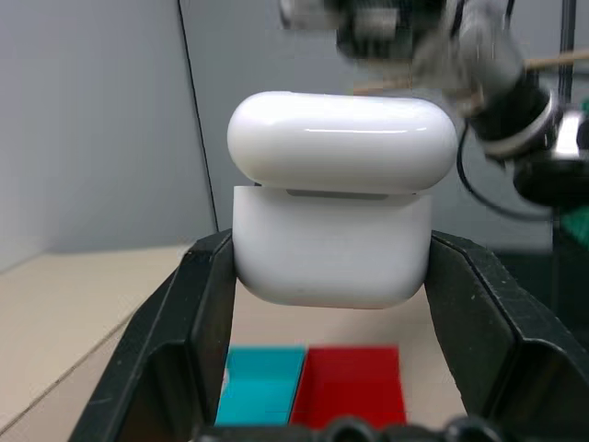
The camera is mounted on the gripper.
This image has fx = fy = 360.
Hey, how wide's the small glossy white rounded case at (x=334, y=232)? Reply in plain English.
Best guess: 0.048 metres.
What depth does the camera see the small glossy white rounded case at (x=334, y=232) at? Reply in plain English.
Estimated at 0.088 metres.
